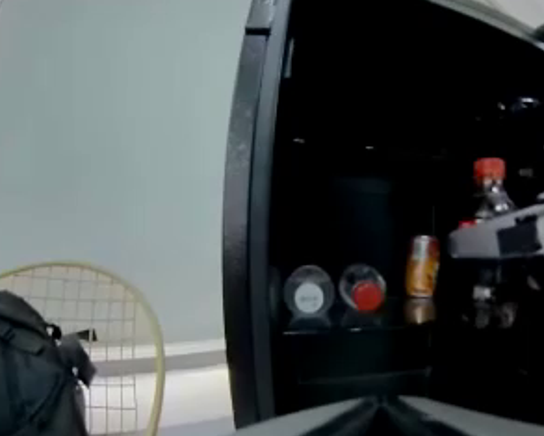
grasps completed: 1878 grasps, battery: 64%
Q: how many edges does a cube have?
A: a cube has 12 edges.
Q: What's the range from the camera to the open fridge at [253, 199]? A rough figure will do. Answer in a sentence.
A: The open fridge at [253, 199] sits about 9 inches away.
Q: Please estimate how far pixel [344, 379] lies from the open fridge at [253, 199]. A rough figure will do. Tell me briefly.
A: Somewhere around 16 inches.
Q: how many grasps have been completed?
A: 1878 grasps
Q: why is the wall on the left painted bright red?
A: it isn't red, the wall on the left is a pale grey-blue.
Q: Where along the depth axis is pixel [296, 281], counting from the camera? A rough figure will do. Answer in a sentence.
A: Its depth is about 12 inches.
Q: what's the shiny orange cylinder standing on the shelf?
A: a drink can
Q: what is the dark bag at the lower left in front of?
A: a racket with a yellowish rim
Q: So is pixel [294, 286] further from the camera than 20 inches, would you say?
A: no
